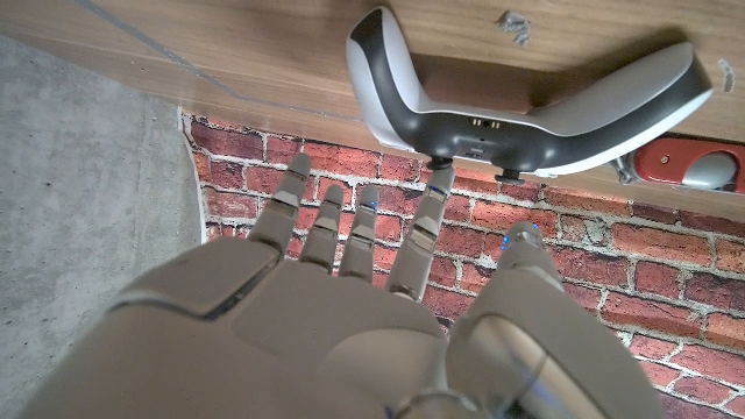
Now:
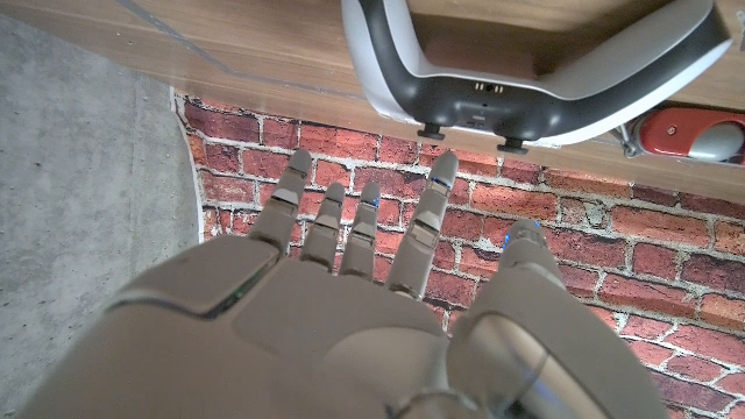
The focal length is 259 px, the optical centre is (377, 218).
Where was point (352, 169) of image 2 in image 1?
[353, 186]
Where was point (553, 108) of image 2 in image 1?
[548, 143]
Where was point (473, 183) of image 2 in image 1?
[473, 200]
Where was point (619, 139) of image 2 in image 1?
[614, 166]
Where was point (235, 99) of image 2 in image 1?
[240, 118]
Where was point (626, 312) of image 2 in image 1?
[630, 331]
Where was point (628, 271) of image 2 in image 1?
[630, 290]
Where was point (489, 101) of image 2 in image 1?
[486, 136]
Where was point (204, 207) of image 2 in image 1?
[207, 224]
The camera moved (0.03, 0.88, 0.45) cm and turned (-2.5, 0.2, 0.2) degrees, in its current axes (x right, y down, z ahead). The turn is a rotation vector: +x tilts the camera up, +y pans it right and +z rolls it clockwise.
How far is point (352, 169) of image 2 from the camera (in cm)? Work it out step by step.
In image 1: (353, 186)
Lens distortion: small
Corrected for the turn = (353, 186) rotated by (2.5, -0.2, -0.2) degrees = (352, 175)
Shift in y = 175 - 169 = 6 px, too small to triangulate
Estimated depth ~ 60.7 cm
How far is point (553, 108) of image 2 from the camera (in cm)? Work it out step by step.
In image 1: (548, 143)
Lens distortion: small, but non-square pixels can throw off triangulation
Estimated depth ~ 13.5 cm
